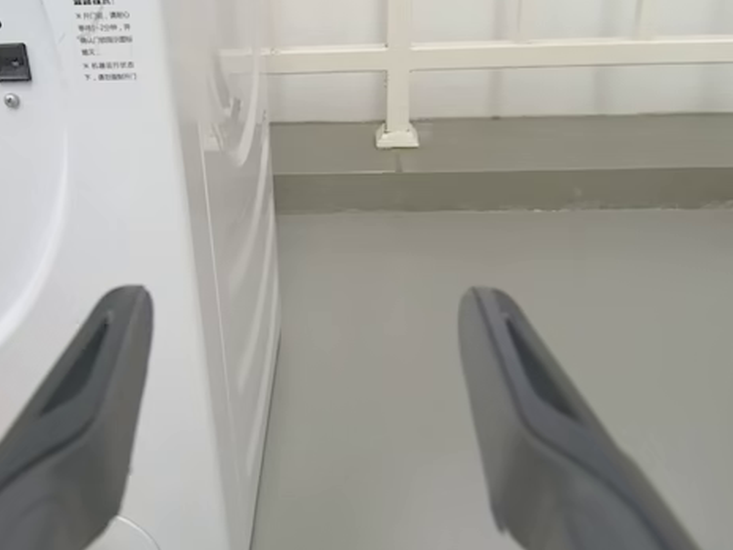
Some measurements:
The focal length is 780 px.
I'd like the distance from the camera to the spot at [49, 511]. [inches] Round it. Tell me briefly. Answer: It's roughly 3 inches from the lens.
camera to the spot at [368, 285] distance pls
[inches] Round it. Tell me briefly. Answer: Estimated at 44 inches.
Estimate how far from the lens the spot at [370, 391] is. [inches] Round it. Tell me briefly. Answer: About 35 inches from the camera.
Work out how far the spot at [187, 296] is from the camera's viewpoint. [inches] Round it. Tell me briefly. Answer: I'd estimate 18 inches.
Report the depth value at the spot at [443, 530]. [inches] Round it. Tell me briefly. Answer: It's 28 inches away.
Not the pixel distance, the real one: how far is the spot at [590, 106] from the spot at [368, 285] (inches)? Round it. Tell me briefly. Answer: About 25 inches apart.
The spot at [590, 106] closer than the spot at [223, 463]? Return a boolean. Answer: False
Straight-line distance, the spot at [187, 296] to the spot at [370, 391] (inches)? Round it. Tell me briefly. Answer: Around 18 inches.
